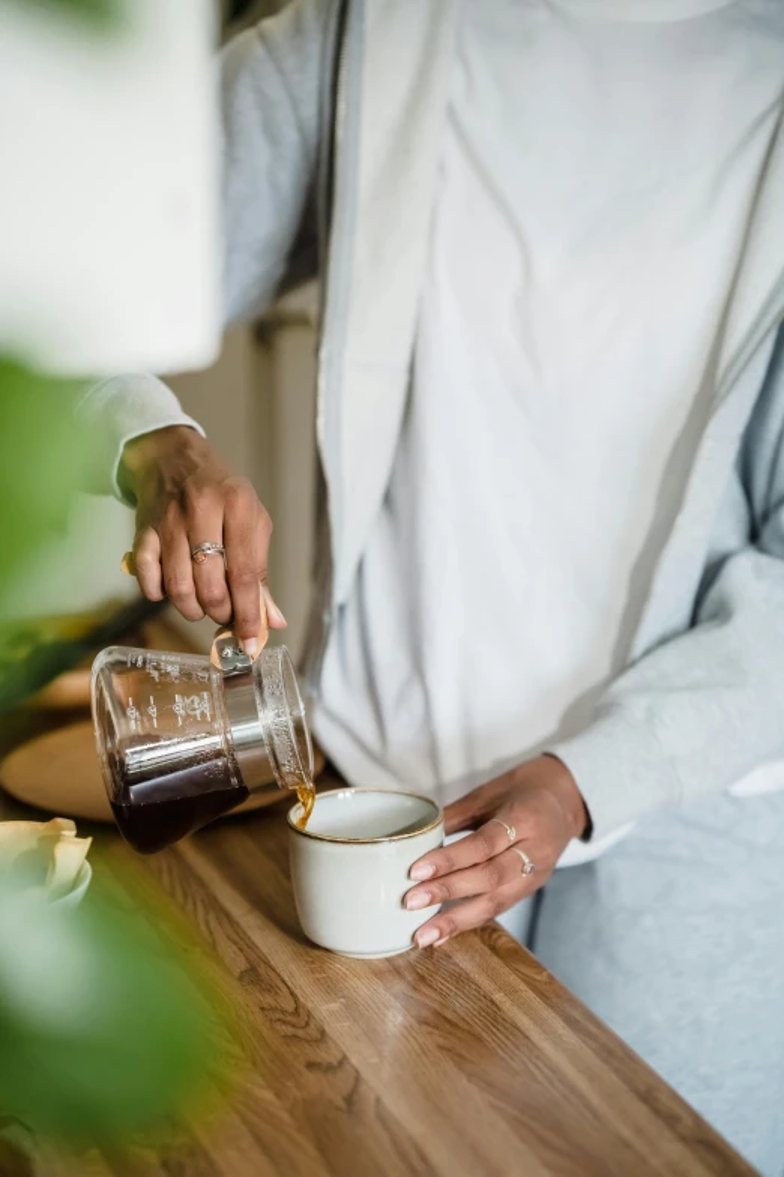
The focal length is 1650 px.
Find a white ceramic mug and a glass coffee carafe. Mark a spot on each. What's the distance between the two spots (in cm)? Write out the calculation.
White ceramic mug: pixel (361, 868), depth ≈ 94.6 cm
Glass coffee carafe: pixel (196, 735), depth ≈ 92.6 cm
Difference across the image ≈ 12.1 cm
Depth difference = 94.6 − 92.6 = 2.0 cm
Distance = √(difference across the image² + depth difference²) = √(12.1² + 2.0²) = 12.3 cm
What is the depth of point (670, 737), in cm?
110.0
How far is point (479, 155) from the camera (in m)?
1.230
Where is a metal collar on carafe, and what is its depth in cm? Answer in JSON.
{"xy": [260, 714], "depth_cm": 93.7}
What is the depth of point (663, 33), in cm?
118.4
